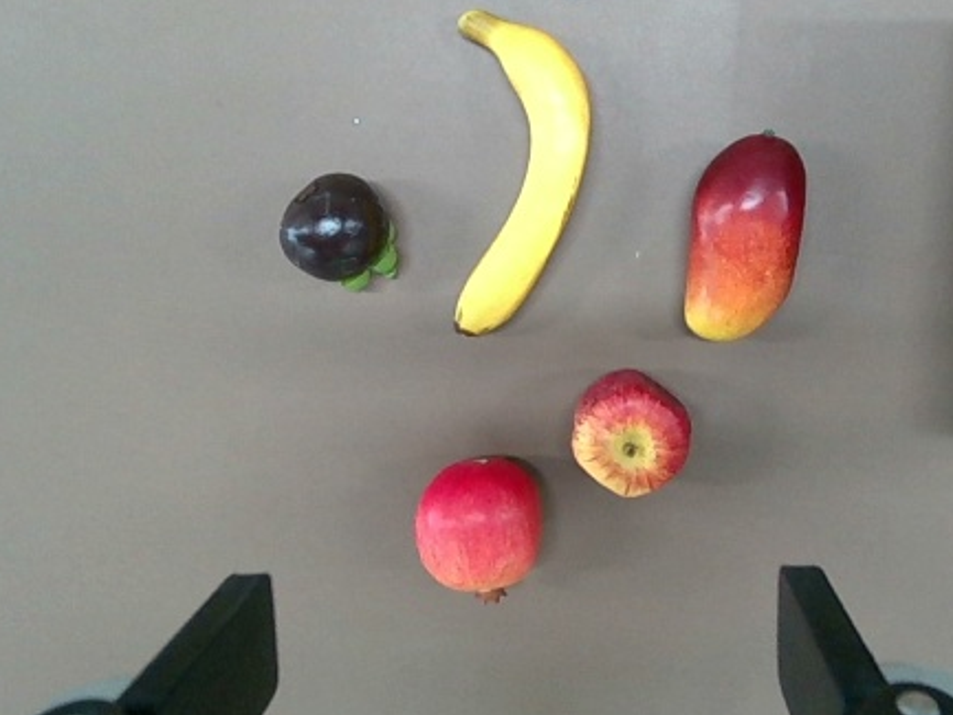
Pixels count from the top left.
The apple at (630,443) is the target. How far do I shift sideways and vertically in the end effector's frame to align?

right by 1.4 inches, then down by 2.6 inches

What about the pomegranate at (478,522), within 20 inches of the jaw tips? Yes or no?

yes

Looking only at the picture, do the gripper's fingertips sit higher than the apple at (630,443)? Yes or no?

no

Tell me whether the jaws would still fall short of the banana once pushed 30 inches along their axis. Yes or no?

no

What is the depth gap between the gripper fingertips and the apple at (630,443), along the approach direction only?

12.4 inches

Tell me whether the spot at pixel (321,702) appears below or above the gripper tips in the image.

below

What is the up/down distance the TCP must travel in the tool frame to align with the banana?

up by 5.5 inches

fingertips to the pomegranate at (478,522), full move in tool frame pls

left by 2.0 inches, then down by 4.4 inches, then forward by 12.4 inches

